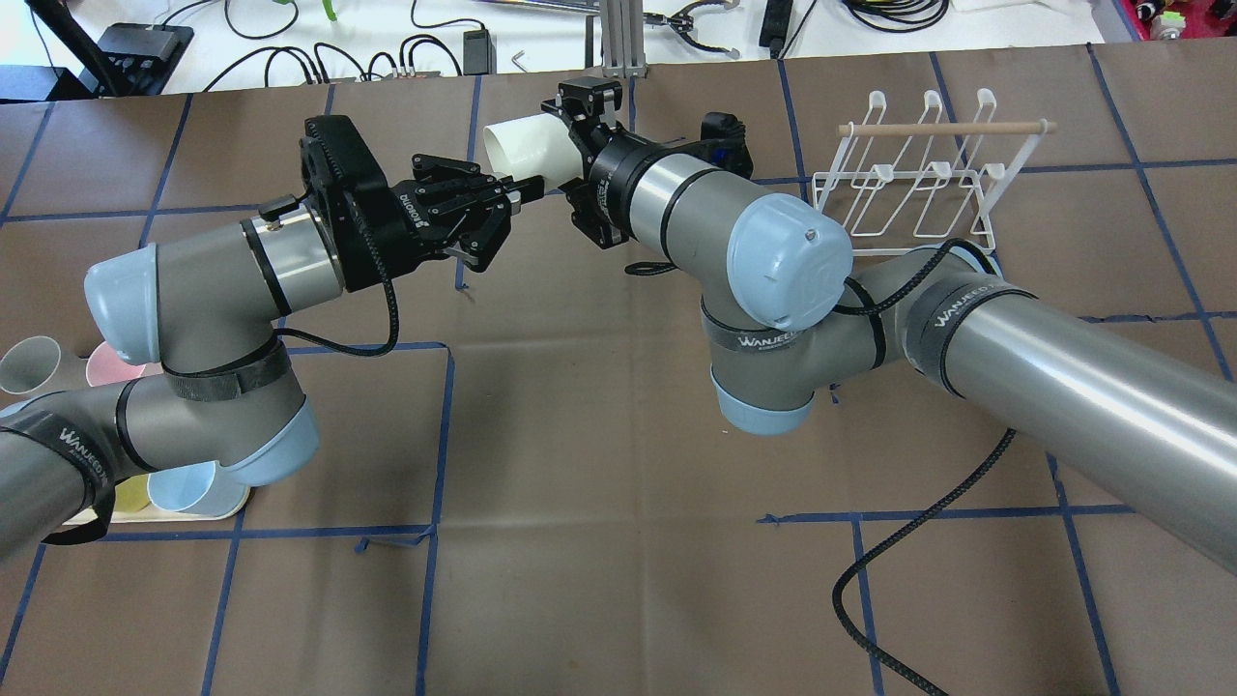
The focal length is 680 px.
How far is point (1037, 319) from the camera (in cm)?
39.4
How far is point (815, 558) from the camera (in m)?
0.762
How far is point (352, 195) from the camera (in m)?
0.447
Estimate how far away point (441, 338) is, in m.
0.898
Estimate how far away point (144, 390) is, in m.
0.504
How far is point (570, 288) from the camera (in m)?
0.916
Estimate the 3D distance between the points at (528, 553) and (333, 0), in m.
1.125
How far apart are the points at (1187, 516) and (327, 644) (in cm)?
77.3
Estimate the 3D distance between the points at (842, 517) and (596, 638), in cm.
30.9
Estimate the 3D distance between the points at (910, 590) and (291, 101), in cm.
113.8
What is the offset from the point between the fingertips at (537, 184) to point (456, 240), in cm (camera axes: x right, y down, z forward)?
-6.1, 5.6, -4.4
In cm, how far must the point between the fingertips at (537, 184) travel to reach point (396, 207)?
13.3
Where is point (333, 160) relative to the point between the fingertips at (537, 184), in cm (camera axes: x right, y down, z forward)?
-11.8, 1.9, -14.3
